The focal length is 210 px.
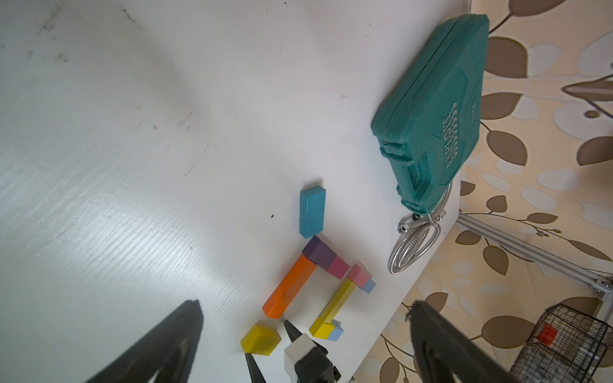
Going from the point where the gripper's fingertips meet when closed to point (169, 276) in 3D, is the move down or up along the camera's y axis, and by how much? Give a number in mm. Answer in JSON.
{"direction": "down", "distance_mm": 22}

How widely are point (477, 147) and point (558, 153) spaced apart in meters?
0.145

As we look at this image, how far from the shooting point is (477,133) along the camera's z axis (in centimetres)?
39.5

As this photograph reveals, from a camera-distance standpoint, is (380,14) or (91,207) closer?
(91,207)

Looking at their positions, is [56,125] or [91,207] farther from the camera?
[91,207]

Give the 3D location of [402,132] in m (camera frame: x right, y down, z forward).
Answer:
(0.114, -0.064, 0.251)

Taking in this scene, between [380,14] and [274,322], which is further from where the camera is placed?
[274,322]

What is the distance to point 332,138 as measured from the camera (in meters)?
0.252

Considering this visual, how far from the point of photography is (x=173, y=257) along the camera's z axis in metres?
0.189

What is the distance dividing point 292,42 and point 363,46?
3.60 inches

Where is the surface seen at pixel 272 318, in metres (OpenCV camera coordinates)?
(-0.049, 0.177, 0.316)

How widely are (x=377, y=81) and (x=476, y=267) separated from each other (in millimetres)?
837

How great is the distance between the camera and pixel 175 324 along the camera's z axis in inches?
3.05

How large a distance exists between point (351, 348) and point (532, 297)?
1.964 ft

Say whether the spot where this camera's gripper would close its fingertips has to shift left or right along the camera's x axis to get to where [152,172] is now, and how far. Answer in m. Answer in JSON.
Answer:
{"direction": "left", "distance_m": 0.112}

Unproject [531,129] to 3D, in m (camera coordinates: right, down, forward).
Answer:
(0.464, -0.118, 0.437)

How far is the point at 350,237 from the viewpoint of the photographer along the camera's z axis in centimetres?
36.6

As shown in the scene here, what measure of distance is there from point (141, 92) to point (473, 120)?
1.475ft

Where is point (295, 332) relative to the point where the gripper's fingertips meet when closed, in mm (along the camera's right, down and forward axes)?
(-14, 141, 213)

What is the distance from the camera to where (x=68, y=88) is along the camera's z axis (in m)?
0.116

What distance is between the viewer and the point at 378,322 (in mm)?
682

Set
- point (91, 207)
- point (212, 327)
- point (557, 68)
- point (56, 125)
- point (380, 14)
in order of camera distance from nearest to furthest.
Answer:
point (56, 125), point (91, 207), point (380, 14), point (212, 327), point (557, 68)

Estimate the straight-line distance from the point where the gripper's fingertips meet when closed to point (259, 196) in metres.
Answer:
0.141

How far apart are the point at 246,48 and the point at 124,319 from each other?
23.4cm

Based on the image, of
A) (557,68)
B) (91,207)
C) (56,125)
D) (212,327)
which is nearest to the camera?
(56,125)

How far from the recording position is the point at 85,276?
0.505ft

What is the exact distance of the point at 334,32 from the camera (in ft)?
0.659
